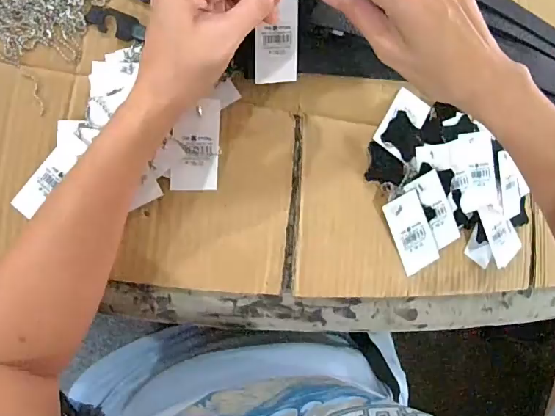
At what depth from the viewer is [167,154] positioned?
32.4 centimetres

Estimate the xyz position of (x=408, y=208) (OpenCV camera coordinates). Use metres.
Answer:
(0.118, 0.003, 0.394)

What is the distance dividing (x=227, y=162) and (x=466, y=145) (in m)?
0.231

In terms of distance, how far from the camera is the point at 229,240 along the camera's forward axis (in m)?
0.347

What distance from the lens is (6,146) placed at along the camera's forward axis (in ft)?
0.933

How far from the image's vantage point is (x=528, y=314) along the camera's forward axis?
465 mm

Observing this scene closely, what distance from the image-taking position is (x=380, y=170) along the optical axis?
39.2 cm

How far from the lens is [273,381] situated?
300 mm

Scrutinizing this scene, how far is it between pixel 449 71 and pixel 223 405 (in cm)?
25.2

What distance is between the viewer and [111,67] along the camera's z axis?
0.993 ft

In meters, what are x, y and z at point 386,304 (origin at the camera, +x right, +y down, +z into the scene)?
(0.099, 0.088, 0.394)

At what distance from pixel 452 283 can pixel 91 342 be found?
35.6 cm

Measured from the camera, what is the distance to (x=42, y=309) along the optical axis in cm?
25.2

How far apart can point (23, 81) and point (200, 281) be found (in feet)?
0.672

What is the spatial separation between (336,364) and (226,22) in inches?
11.32

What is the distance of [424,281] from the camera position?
0.404 meters

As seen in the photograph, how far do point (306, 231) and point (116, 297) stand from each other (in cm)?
15.9

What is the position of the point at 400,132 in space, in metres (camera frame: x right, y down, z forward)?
(0.113, -0.065, 0.396)
